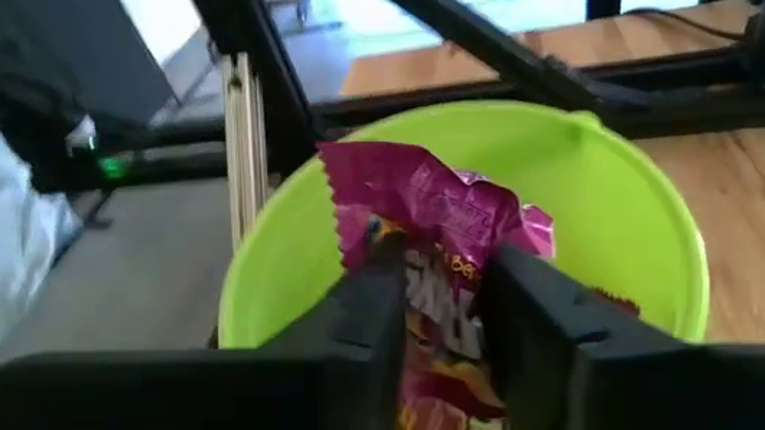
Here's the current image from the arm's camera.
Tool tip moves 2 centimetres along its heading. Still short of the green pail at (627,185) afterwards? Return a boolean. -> true
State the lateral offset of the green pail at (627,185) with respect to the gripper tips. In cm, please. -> right by 6.7 centimetres
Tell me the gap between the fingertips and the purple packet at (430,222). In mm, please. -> 17 millimetres
